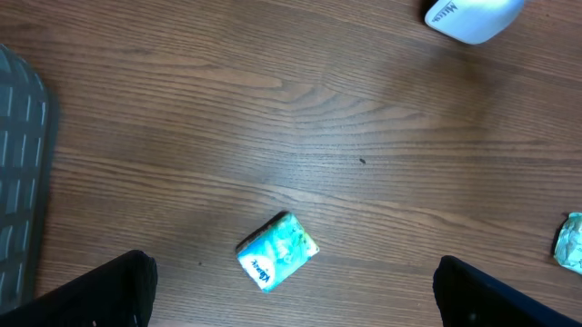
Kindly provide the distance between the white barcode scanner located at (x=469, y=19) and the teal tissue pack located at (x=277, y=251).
Around 34.5 centimetres, point to point.
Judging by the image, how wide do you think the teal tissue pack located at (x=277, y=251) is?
Just about 7.3 centimetres.
